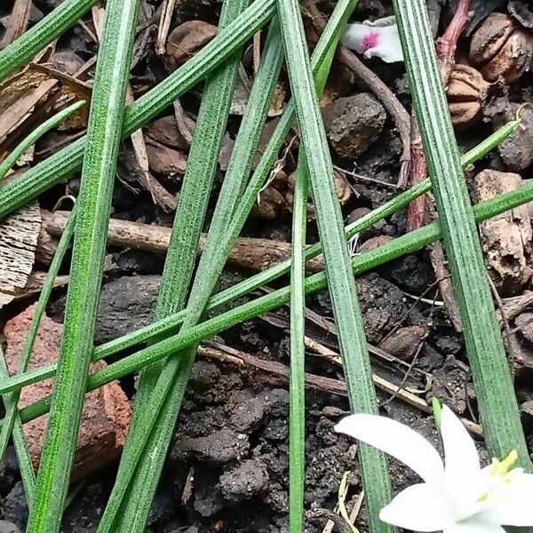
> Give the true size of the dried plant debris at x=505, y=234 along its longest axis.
2.5 cm.
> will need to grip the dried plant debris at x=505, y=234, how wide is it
1.0 cm.
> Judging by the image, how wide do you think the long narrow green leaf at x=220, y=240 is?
0.4 cm.
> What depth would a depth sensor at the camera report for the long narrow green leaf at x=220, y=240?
18.5 cm.
